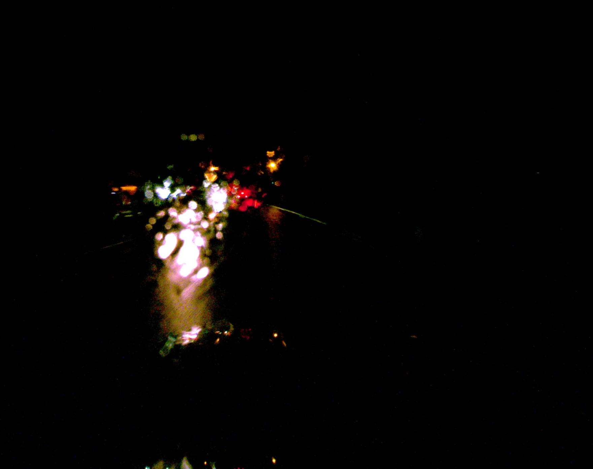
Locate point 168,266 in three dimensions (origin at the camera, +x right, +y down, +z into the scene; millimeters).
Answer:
(-2859, 712, 7379)

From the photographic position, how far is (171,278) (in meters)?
6.45

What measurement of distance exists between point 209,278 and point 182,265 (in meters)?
1.36

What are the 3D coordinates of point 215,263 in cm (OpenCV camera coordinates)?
(-188, 66, 767)

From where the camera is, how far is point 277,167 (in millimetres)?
70043

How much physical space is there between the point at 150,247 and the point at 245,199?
2393 inches

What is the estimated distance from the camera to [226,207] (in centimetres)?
1666

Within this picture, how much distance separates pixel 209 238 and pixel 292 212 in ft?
47.0

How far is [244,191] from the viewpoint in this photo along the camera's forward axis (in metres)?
70.3

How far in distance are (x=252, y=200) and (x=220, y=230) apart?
55000 millimetres

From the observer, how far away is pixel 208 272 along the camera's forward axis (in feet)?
22.3

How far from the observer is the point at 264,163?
229ft

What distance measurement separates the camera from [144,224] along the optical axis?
2650 centimetres

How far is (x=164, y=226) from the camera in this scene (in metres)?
17.2

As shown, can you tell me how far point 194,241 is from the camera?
16276mm

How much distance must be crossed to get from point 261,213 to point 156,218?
45100mm

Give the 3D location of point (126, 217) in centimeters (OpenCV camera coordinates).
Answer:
(-1369, -136, 2599)

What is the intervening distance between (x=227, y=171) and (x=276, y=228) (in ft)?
138
